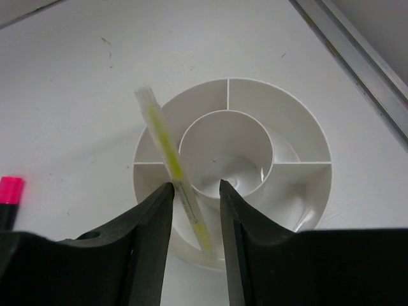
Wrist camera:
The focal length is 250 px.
Please tell me the depth of the round white divided tub at column 306, row 128 as seen from the camera. A rough figure will do.
Answer:
21 cm
What's the z-distance of the pale yellow plastic stick at column 171, row 159 from the camera? A rough figure will do.
Answer:
16 cm
The pale yellow plastic stick at column 171, row 159 and the round white divided tub at column 306, row 128: distance? A rough figure will do.
Answer:
12 cm
What distance separates pixel column 238, row 163 from the camera? A rough figure will do.
Answer:
25 cm
Depth to pixel column 178, row 284, please. A rough figure will do.
Answer:
25 cm
Tell me the distance between the camera and pixel column 6, row 99. A rough figure will do.
Answer:
36 cm
Distance of pixel column 234, row 222 from camera < 4 cm? (Y/N)
Answer:
N
